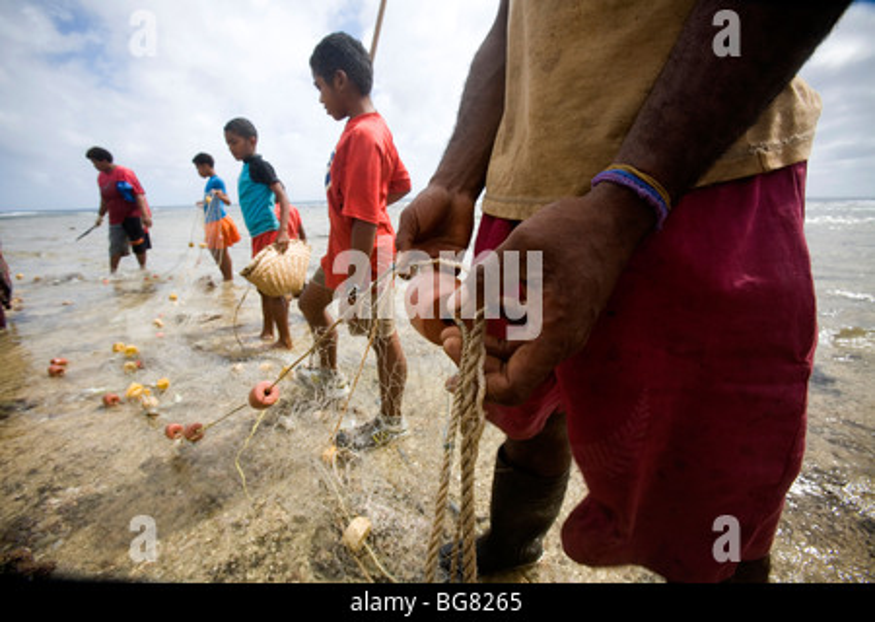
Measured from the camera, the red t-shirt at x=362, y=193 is 141.2 centimetres away.
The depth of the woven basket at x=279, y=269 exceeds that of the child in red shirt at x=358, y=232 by 50.8 centimetres.
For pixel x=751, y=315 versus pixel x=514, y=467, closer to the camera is pixel x=751, y=315.
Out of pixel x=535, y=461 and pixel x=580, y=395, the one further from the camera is pixel x=535, y=461.
